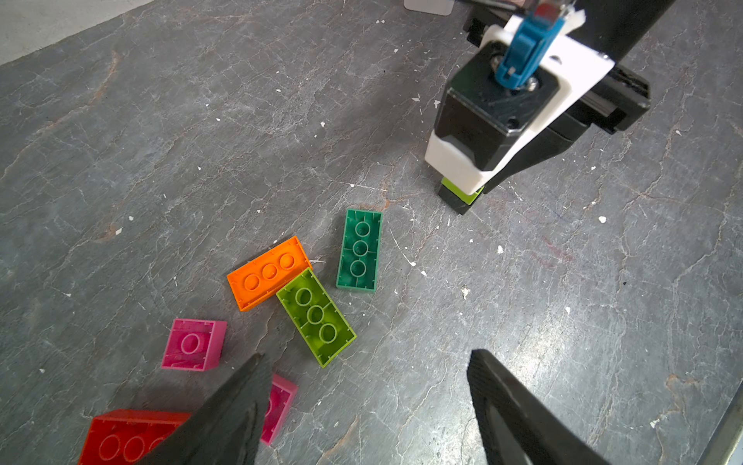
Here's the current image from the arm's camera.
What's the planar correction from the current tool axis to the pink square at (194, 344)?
left by 13.5 centimeters, down by 7.8 centimeters
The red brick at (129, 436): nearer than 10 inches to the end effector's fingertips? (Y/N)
Y
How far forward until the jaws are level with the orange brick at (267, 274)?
11.7 centimeters
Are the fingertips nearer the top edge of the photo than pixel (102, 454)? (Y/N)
Y
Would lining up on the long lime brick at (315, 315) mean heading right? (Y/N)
N
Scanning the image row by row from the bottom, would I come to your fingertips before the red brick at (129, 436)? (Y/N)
N
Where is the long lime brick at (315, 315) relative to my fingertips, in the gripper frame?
left by 4.4 centimeters, down by 6.6 centimeters, forward by 9.0 centimeters
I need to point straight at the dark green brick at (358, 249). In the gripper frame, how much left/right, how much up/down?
left by 1.0 centimeters, down by 3.2 centimeters
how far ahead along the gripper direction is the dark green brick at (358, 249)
12.8 centimeters
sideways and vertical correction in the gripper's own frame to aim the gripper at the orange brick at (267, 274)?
left by 8.8 centimeters, down by 4.9 centimeters
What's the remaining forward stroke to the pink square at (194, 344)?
7.5 centimeters
